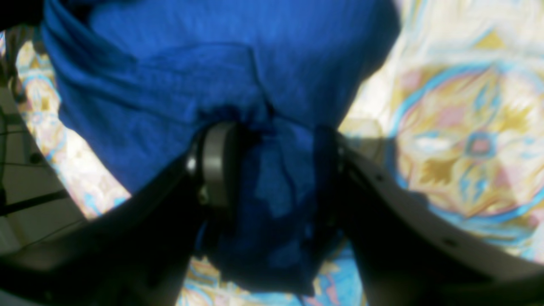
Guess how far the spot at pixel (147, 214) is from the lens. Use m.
About 0.063 metres
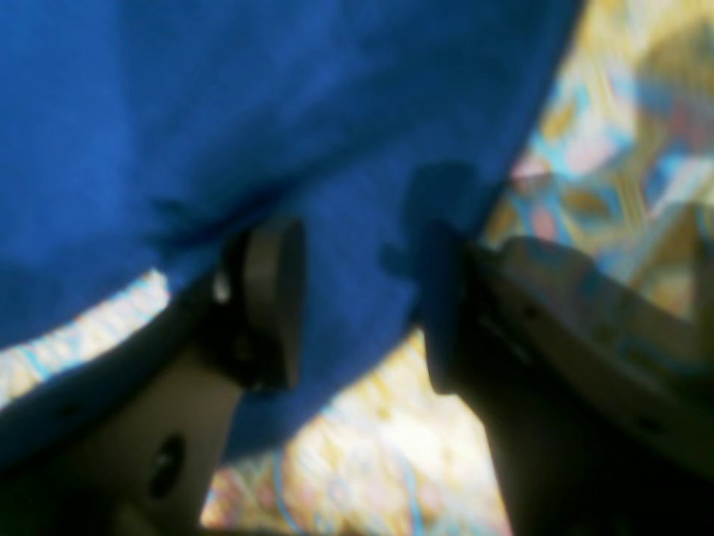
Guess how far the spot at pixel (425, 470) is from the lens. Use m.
About 0.189 metres
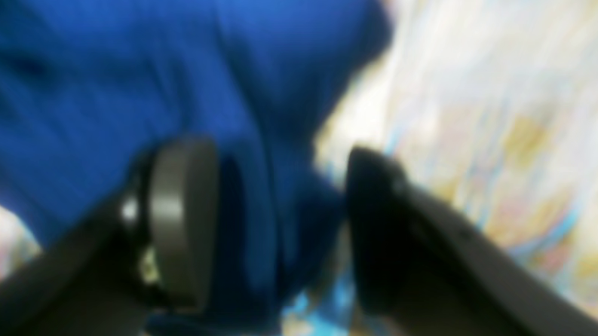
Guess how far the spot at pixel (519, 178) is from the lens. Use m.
About 0.192 metres
